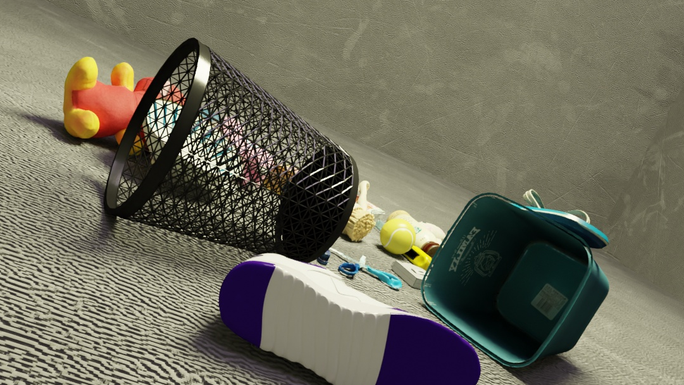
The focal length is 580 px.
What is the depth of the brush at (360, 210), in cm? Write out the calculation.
Edge pixels: (368, 181), (349, 239)
Real span across the view ~ 11.7 cm
Span in the image = sqrt((368 - 349)**2 + (239 - 181)**2) = 61 px
Distance = focal length * real span / span in the image = 580 * 11.7 / 61 = 111.2 cm
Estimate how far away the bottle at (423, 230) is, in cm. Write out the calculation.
Edge pixels: (391, 212), (439, 246)
Real span across the view ~ 11.5 cm
Span in the image = sqrt((439 - 391)**2 + (246 - 212)**2) = 59 px
Distance = focal length * real span / span in the image = 580 * 11.5 / 59 = 113.1 cm
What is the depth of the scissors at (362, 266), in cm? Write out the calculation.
Edge pixels: (332, 248), (398, 290)
Real span across the view ~ 11.7 cm
Span in the image = sqrt((398 - 332)**2 + (290 - 248)**2) = 78 px
Distance = focal length * real span / span in the image = 580 * 11.7 / 78 = 87.0 cm
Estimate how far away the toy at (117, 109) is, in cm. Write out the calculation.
Edge pixels: (70, 67), (182, 103)
Real span across the view ~ 18.6 cm
Span in the image = sqrt((182 - 70)**2 + (103 - 67)**2) = 118 px
Distance = focal length * real span / span in the image = 580 * 18.6 / 118 = 91.4 cm
